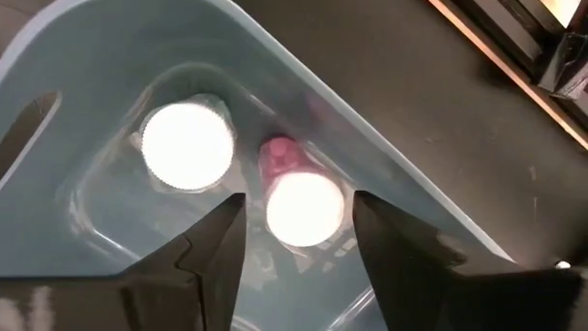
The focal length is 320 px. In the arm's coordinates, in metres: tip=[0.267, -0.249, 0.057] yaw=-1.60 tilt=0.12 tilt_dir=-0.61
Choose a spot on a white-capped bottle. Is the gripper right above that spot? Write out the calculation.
White-capped bottle: pixel (305, 207)
Going straight down, the gripper lands at: (306, 209)
Offset right in the picture ≈ 0.000 m
Offset up in the picture ≈ 0.001 m
Picture right, in the arm's axes = (cos(yaw), sin(yaw)) = (cos(-1.60), sin(-1.60)) = (-0.029, -1.000)
Picture up, in the arm's axes = (-sin(yaw), cos(yaw)) = (1.000, -0.029)
Move = offset right × picture right + offset up × picture up = 0.000 × (-0.029, -1.000) + 0.001 × (1.000, -0.029) = (0.001, 0.000) m
Target = tip + move = (0.267, -0.249) + (0.001, 0.000) = (0.268, -0.249) m
Distance to move = √(0.001² + 0.000²) = 0.001 m
Lined up (within 0.02 m)? 0.001 < 0.02, so yes
